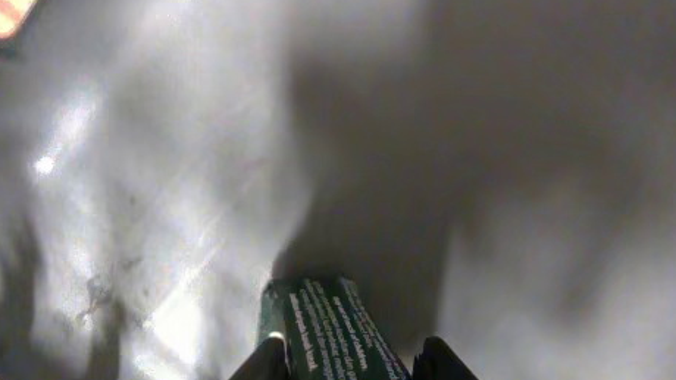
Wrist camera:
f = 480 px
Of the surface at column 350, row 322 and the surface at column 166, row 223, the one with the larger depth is the surface at column 166, row 223.
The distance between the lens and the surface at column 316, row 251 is 126 millimetres.
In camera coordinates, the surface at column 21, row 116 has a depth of 120 millimetres.
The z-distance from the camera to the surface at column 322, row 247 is 126 millimetres.
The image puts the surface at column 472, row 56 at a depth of 115 millimetres.
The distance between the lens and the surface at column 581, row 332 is 125 millimetres.
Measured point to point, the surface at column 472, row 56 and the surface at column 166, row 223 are 89 millimetres apart.
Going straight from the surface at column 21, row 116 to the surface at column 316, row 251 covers 82 millimetres.
